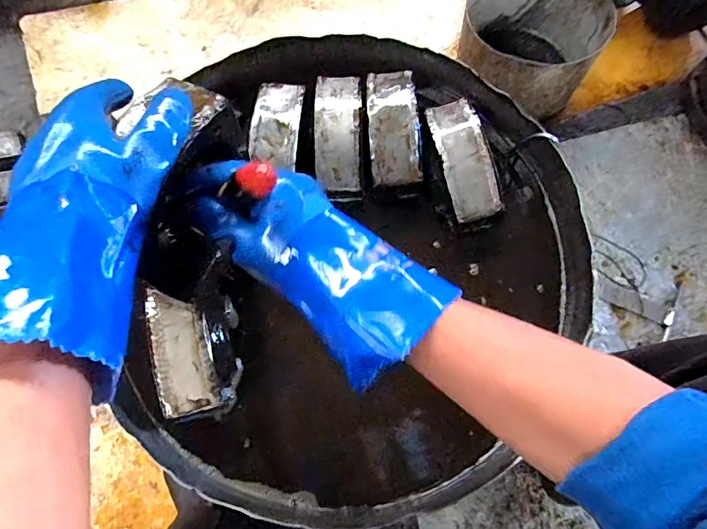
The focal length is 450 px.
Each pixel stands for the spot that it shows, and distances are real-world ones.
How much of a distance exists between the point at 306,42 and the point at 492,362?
51.9cm

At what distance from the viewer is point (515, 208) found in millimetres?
652

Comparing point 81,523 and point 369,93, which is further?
point 369,93

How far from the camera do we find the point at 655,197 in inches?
37.94

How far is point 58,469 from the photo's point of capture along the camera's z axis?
0.20m

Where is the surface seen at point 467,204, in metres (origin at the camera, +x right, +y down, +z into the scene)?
(0.136, -0.072, 0.531)

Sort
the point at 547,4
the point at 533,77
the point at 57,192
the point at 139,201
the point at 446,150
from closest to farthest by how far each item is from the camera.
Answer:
the point at 57,192, the point at 139,201, the point at 446,150, the point at 533,77, the point at 547,4

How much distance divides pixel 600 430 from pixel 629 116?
0.99 metres

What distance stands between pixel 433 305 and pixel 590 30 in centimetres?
95.1

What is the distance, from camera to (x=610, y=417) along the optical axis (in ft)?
0.83

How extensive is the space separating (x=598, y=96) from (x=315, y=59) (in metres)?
0.76

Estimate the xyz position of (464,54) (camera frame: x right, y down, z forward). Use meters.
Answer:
(0.225, -0.429, 0.909)

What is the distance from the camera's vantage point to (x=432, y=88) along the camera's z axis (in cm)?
62.9

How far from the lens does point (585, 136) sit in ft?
3.21

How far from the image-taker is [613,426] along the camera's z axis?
0.25m

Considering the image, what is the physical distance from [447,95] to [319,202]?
14.89 inches

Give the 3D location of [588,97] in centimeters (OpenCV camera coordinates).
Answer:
(55.2, -39.3, 104.9)

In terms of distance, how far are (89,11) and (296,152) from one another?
92.1 cm

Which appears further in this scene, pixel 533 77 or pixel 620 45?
pixel 620 45

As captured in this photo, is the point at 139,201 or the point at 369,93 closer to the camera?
the point at 139,201

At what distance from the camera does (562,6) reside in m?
0.96

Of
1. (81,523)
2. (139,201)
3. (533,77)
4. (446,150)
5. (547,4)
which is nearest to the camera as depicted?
(81,523)

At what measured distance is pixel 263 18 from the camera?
109.4 centimetres
